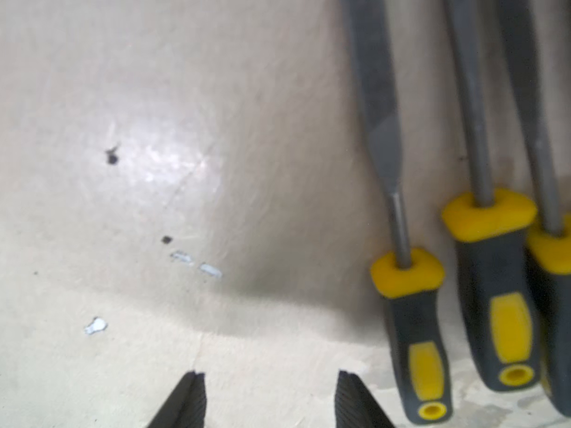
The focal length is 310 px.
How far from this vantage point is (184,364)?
0.118 m

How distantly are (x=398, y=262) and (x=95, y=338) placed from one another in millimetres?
108

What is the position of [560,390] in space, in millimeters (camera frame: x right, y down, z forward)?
(75, 45, 89)

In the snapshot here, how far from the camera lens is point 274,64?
0.066 metres

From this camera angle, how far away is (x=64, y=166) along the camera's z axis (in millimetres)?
78

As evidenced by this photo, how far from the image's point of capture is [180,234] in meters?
0.088

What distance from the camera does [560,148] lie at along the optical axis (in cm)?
7.4

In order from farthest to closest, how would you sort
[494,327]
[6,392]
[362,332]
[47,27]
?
[6,392], [362,332], [494,327], [47,27]

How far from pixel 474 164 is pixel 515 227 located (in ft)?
0.052

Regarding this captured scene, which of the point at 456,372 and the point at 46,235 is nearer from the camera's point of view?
the point at 46,235

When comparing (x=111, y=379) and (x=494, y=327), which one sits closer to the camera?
(x=494, y=327)

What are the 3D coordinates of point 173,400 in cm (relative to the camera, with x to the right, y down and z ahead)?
(-2.9, 4.5, 7.9)

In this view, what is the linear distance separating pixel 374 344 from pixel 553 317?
49 millimetres

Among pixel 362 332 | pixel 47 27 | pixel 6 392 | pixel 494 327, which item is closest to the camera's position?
pixel 47 27

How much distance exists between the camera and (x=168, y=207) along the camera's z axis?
0.084 metres

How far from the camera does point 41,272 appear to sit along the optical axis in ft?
0.317

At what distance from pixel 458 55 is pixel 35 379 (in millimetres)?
180

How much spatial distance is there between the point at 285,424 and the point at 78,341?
91mm

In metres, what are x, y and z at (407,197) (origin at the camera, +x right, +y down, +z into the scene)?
(0.030, -0.004, 0.081)

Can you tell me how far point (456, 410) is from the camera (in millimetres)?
127

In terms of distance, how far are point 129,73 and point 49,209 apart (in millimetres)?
46

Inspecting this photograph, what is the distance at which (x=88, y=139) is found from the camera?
7.5 centimetres

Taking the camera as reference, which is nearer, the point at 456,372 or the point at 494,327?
the point at 494,327
